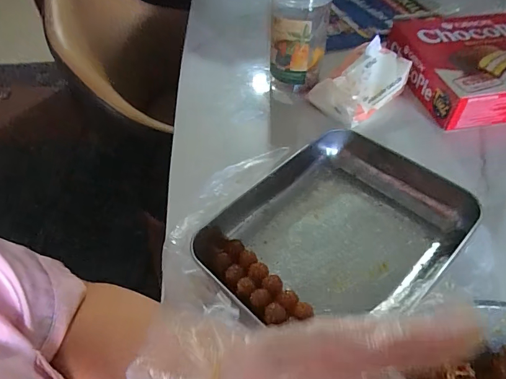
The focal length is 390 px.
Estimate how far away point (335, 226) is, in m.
0.39
